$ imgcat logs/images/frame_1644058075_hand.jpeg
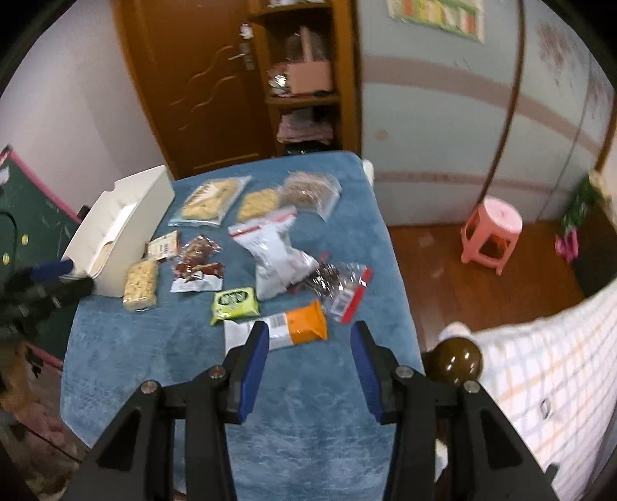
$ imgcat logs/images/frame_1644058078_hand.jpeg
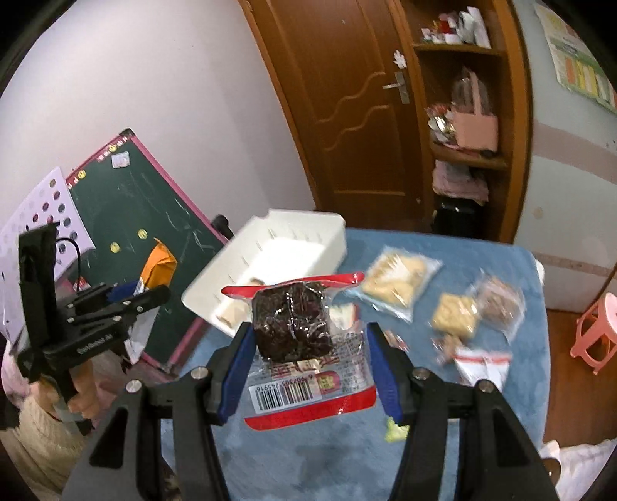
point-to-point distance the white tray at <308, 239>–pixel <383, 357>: 0.509 m.
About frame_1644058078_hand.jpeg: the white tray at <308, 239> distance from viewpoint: 0.585 m.
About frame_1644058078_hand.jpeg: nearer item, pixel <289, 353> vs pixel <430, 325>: Pixel <289, 353>.
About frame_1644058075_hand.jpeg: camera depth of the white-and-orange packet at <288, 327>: 0.264 m.
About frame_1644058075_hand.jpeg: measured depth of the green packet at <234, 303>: 0.297 m.
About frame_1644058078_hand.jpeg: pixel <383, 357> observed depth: 0.086 m.
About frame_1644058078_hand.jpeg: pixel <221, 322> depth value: 0.485 m.
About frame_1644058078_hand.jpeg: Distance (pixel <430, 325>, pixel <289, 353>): 0.320 m.
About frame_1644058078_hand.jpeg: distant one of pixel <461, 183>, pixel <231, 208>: Pixel <231, 208>.
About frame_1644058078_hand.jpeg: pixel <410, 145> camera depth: 1.183 m.
